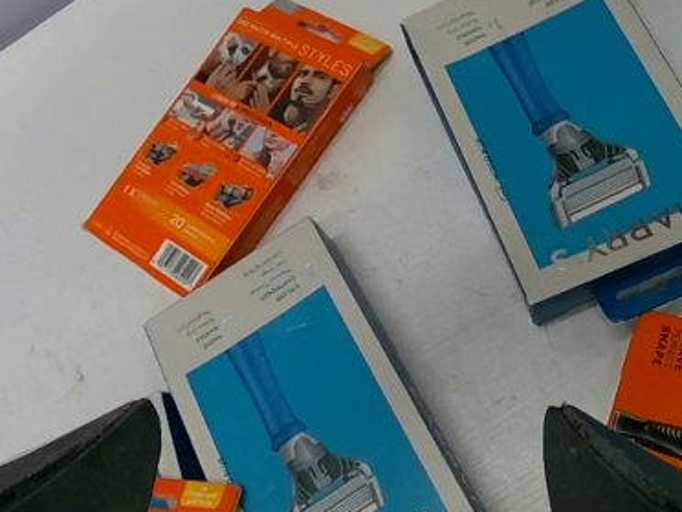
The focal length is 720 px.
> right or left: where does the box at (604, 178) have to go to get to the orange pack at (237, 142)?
left
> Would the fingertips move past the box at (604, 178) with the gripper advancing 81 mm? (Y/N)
N
